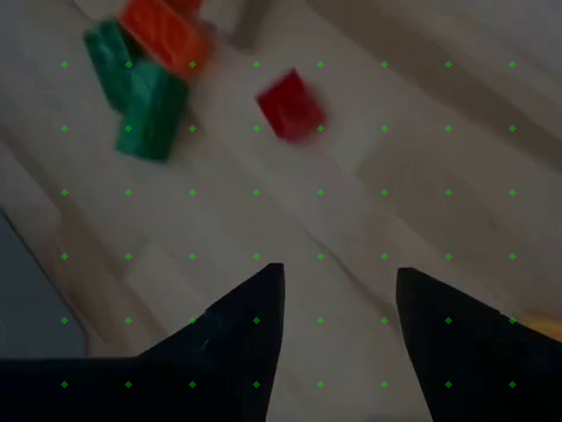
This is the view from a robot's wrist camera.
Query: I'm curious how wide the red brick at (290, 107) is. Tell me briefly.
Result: From the image, the width of the red brick at (290, 107) is estimated at 1.4 inches.
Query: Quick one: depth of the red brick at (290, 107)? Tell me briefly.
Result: In camera coordinates, the red brick at (290, 107) has a depth of 9.2 inches.
